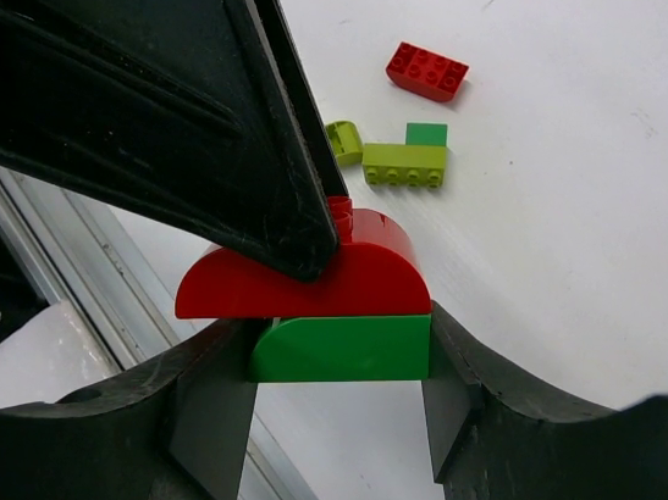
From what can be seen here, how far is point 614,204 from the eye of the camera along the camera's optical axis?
1.184 feet

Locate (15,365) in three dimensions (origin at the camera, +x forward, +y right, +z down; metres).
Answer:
(0.390, -0.252, 0.092)

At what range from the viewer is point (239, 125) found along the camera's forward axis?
9.6 cm

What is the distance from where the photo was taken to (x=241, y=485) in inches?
14.00

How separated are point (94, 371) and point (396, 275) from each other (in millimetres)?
343

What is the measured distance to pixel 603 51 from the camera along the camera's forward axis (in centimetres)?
40.0

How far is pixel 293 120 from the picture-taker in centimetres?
10.1

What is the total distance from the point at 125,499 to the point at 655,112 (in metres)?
0.452

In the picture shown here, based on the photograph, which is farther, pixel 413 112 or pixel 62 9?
pixel 413 112

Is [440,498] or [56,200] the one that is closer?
[440,498]

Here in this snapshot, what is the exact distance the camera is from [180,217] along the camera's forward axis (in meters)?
0.100

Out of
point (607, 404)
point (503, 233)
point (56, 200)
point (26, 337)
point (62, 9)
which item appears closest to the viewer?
point (62, 9)

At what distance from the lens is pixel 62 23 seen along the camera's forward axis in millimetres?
87

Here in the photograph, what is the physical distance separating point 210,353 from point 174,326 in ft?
1.011

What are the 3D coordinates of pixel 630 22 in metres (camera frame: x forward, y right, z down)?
(0.404, 0.261, -0.201)

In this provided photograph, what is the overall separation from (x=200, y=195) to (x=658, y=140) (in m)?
0.403

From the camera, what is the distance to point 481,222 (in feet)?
1.222
